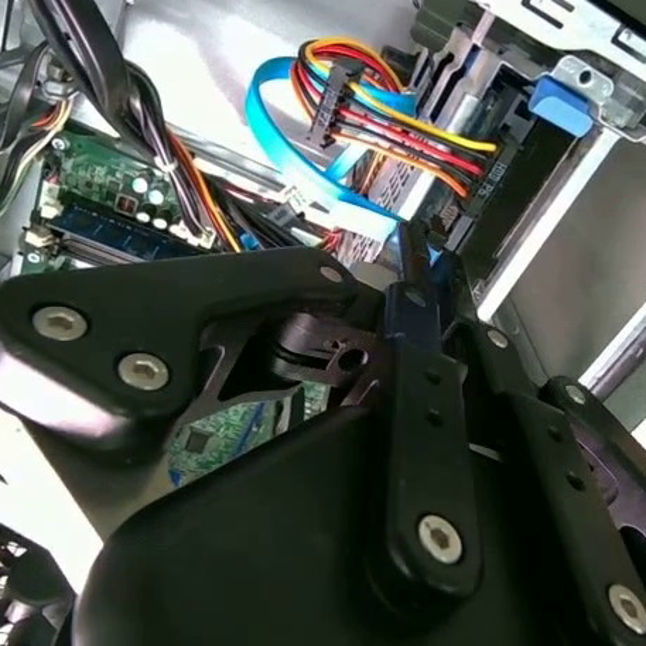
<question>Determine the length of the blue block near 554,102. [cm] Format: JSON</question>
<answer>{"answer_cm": 1.8}</answer>
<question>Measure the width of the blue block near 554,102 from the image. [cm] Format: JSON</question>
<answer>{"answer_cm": 1.0}</answer>
